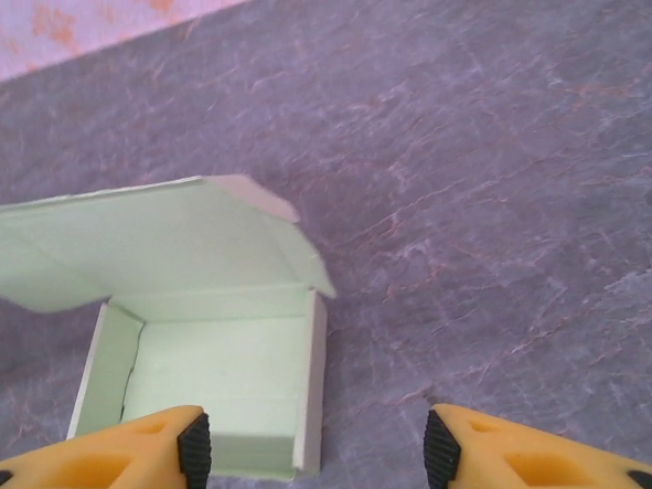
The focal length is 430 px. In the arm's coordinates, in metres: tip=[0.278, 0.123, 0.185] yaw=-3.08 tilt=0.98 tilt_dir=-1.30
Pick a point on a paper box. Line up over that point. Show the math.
Paper box: at (206, 270)
Spot straight below the gripper: (407, 466)
Offset right in the picture ≈ -0.097 m
Offset up in the picture ≈ 0.101 m
Picture right, in the arm's axes = (cos(yaw), sin(yaw)) = (cos(-3.08), sin(-3.08)) = (-0.998, -0.062)
Picture up, in the arm's axes = (-sin(yaw), cos(yaw)) = (0.062, -0.998)
Move = offset right × picture right + offset up × picture up = -0.097 × (-0.998, -0.062) + 0.101 × (0.062, -0.998) = (0.103, -0.095) m
New position = tip + move = (0.278, 0.123) + (0.103, -0.095) = (0.381, 0.028) m
Length of the move = √(0.103² + (-0.095)²) = 0.140 m
Lined up before the move (within 0.02 m)? 0.140 ≥ 0.02, so no
